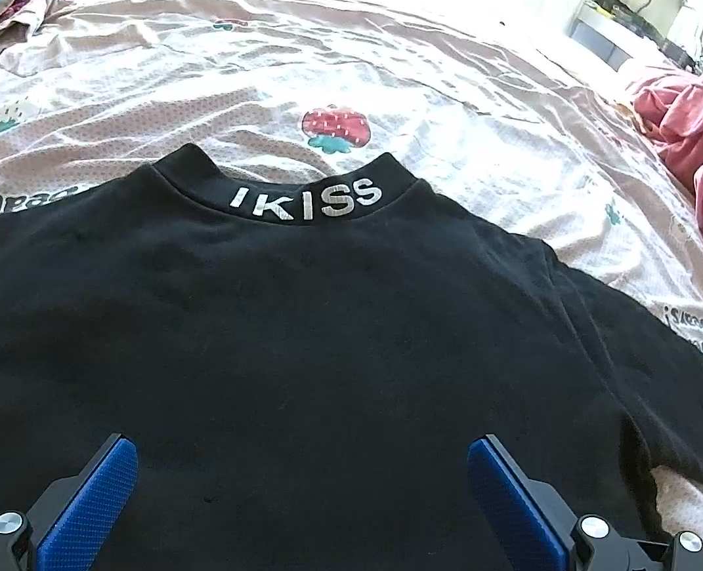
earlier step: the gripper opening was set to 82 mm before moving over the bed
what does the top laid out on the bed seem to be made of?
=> soft knit fabric
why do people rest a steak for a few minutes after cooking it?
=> resting helps the meat hold on to its juices when it's cut.
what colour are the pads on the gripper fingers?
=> the gripper pads are blue.
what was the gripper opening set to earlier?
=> it was set to 82 mm.
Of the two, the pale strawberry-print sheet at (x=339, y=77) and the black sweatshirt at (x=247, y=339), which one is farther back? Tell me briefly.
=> The pale strawberry-print sheet is further away.
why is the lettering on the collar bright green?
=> the lettering on the collar isn't green, it's a silvery white.
